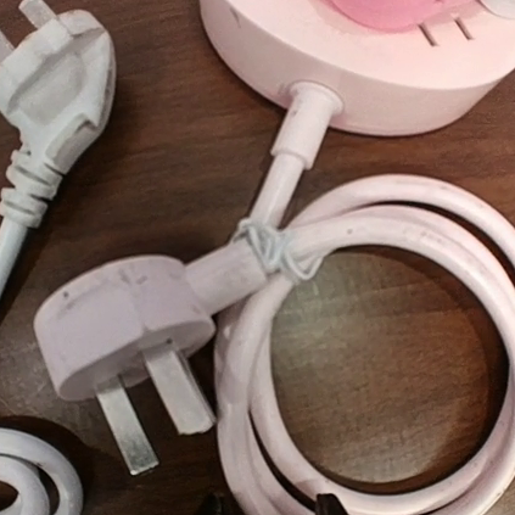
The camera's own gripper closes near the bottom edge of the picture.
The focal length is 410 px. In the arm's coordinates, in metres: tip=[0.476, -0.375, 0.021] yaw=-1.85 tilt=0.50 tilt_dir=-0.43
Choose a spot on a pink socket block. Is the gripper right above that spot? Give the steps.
Pink socket block: at (382, 12)
Going straight down, the gripper lands at: (271, 512)
Gap right in the image ≈ 0.022 m
Gap up in the image ≈ 0.115 m
Image right, in the arm's axes = (cos(yaw), sin(yaw)) = (cos(-1.85), sin(-1.85)) = (-0.276, -0.961)
Image up, in the arm's axes = (-sin(yaw), cos(yaw)) = (0.961, -0.276)
Move = gap right × image right + gap up × image up = 0.022 × (-0.276, -0.961) + 0.115 × (0.961, -0.276) = (0.104, -0.053) m
Target = tip + move = (0.476, -0.375) + (0.104, -0.053) = (0.580, -0.428) m
Distance to move = √(0.104² + (-0.053)²) = 0.117 m
Lined up (within 0.02 m)? 0.117 ≥ 0.02, so no
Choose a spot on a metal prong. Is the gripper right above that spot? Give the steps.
Metal prong: at (188, 408)
Going straight down, the gripper lands at: (271, 512)
Gap right in the image ≈ -0.017 m
Gap up in the image ≈ 0.031 m
Image right, in the arm's axes = (cos(yaw), sin(yaw)) = (cos(-1.85), sin(-1.85)) = (-0.276, -0.961)
Image up, in the arm's axes = (-sin(yaw), cos(yaw)) = (0.961, -0.276)
Move = gap right × image right + gap up × image up = -0.017 × (-0.276, -0.961) + 0.031 × (0.961, -0.276) = (0.034, 0.008) m
Target = tip + move = (0.476, -0.375) + (0.034, 0.008) = (0.510, -0.367) m
Distance to move = √(0.034² + 0.008²) = 0.035 m
Lined up (within 0.02 m)? 0.035 ≥ 0.02, so no
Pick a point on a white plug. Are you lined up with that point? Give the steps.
White plug: at (52, 85)
Going straight down, the gripper lands at: (271, 512)
Gap right in the image ≈ -0.054 m
Gap up in the image ≈ 0.103 m
Image right, in the arm's axes = (cos(yaw), sin(yaw)) = (cos(-1.85), sin(-1.85)) = (-0.276, -0.961)
Image up, in the arm's axes = (-sin(yaw), cos(yaw)) = (0.961, -0.276)
Move = gap right × image right + gap up × image up = -0.054 × (-0.276, -0.961) + 0.103 × (0.961, -0.276) = (0.114, 0.023) m
Target = tip + move = (0.476, -0.375) + (0.114, 0.023) = (0.590, -0.352) m
Distance to move = √(0.114² + 0.023²) = 0.116 m
Lined up (within 0.02 m)? 0.116 ≥ 0.02, so no
